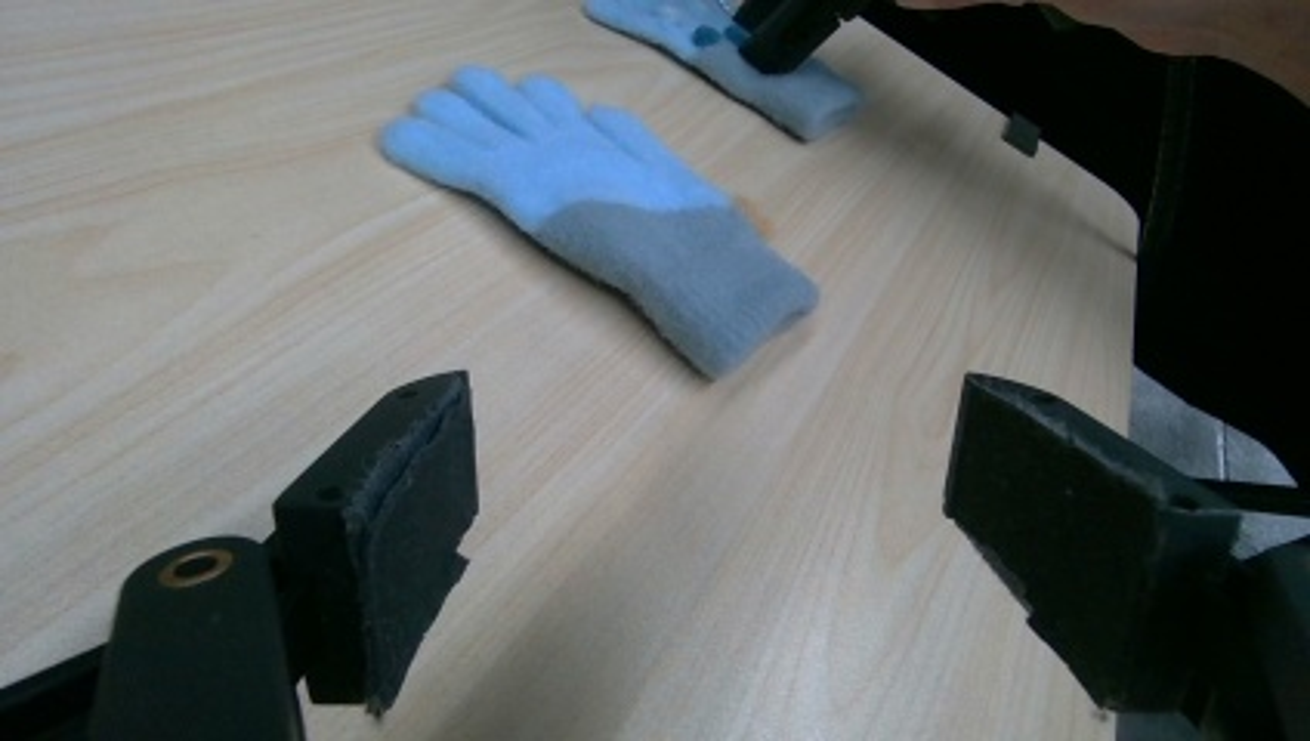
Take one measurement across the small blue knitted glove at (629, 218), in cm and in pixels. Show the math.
Physical size ~ 13.0 cm
Opposite edges: (442, 90), (786, 325)
Size in the image = sqrt((786 - 442)**2 + (325 - 90)**2) = 417 px
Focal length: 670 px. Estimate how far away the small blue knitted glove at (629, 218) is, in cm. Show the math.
Depth = focal length * physical size / size in the image = 670 * 13.0 / 417 = 20.9 cm
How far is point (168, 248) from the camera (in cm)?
15.0
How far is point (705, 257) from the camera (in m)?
0.192
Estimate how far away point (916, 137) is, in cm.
33.9
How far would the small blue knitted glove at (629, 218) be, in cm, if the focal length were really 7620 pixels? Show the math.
Depth = focal length * physical size / size in the image = 7620 * 13.0 / 417 = 237.6 cm
